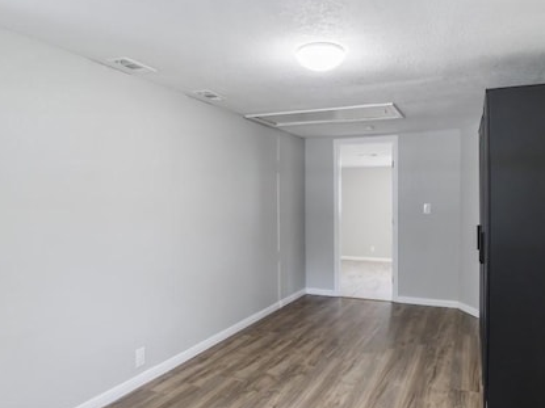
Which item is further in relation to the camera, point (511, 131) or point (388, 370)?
point (388, 370)

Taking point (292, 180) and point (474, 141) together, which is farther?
point (292, 180)

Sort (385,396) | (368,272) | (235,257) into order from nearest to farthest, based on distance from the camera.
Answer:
(385,396), (235,257), (368,272)

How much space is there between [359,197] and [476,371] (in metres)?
6.62

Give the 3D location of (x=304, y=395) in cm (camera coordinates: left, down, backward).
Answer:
(-22, 135, -304)

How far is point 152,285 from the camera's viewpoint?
3302 mm

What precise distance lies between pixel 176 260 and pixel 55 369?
1222 millimetres

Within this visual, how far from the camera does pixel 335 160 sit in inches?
239

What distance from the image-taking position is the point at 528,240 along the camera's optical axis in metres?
2.44

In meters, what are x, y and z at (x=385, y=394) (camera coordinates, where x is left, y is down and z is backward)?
(-0.80, 1.34, -3.04)

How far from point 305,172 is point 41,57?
165 inches

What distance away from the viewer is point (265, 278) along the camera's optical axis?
16.8ft

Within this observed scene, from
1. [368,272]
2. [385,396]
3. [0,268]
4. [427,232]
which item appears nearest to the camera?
[0,268]

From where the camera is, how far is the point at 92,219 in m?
2.79

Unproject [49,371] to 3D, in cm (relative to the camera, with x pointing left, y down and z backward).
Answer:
(128, 97, -251)

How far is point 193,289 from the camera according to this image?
3771 mm

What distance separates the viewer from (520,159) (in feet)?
8.06

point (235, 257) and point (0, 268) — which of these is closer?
point (0, 268)

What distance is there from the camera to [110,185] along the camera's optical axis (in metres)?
2.92

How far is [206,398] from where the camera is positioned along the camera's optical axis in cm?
300

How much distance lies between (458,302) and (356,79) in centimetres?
352

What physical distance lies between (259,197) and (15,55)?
117 inches

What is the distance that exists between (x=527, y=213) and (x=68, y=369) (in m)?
2.84
